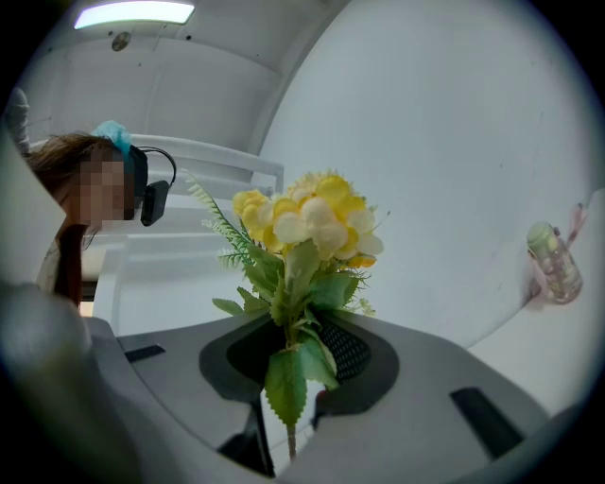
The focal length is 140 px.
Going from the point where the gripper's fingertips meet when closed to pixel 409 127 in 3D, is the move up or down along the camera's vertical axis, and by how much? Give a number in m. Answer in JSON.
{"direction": "up", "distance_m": 0.447}

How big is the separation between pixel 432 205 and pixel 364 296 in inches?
15.88

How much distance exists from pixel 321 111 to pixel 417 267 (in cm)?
89.5

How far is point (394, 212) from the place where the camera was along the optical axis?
43.5 cm

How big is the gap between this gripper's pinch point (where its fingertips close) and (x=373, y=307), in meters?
0.518

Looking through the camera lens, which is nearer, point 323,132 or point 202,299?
point 202,299

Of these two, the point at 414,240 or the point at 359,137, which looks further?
the point at 359,137

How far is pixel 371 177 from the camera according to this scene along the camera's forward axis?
0.488m

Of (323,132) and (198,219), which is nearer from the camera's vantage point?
(323,132)

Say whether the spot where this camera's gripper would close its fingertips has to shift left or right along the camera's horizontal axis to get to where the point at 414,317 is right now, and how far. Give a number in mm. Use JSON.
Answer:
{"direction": "right", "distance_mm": 380}

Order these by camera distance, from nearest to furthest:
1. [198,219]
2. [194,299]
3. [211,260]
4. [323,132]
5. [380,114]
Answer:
[380,114] → [194,299] → [323,132] → [211,260] → [198,219]

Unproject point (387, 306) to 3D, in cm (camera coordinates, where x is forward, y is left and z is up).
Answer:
(45.2, -30.5, -24.6)

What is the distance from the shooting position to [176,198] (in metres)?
0.722

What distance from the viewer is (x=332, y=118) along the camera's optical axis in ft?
1.970

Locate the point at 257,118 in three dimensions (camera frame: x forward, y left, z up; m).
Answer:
(1.534, 0.611, 1.612)

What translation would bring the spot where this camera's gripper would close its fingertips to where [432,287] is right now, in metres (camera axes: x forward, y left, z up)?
(0.237, -0.407, -0.098)

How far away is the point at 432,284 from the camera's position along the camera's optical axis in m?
0.344

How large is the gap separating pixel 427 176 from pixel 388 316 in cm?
49.8

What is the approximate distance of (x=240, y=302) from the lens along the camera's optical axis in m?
0.667

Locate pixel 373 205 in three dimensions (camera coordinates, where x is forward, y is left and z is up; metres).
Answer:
(0.488, -0.258, 0.123)

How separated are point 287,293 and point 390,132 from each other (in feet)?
2.076

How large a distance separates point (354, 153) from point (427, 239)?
0.432 meters

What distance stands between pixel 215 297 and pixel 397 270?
0.802 m

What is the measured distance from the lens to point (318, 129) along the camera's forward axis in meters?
0.674

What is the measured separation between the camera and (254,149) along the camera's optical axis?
5.301 feet

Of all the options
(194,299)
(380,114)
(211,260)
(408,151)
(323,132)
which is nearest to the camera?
(408,151)

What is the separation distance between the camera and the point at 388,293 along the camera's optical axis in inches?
17.71
